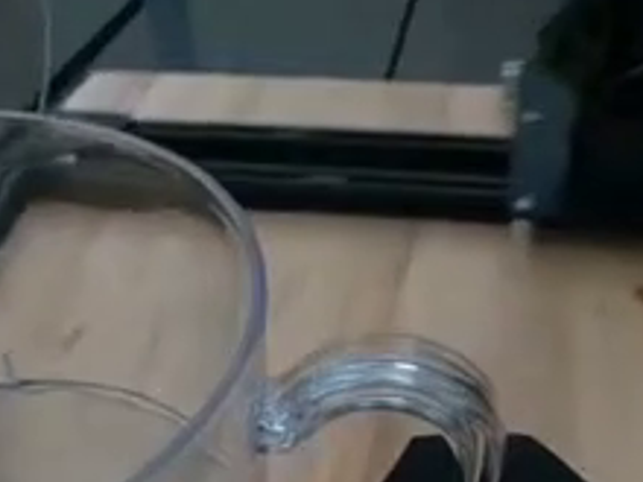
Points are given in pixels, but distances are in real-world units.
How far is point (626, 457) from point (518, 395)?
60 millimetres

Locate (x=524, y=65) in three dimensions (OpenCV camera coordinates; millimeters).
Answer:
(149, -127, 696)

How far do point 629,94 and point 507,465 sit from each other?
0.443 m

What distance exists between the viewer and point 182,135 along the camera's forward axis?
0.652 metres

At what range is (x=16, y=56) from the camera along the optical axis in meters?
3.216

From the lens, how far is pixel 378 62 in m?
3.034

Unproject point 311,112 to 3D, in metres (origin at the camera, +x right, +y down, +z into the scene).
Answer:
(-0.006, -0.091, 0.698)

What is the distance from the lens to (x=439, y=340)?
481mm

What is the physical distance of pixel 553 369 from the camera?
0.457m

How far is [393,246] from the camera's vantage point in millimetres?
555

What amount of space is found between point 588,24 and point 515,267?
136mm

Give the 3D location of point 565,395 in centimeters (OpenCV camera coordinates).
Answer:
(11.7, 7.4, 44.0)

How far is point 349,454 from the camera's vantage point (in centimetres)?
42.1

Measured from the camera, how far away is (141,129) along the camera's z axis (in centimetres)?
65.9

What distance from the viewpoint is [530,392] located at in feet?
1.456

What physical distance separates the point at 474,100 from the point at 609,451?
0.353 m
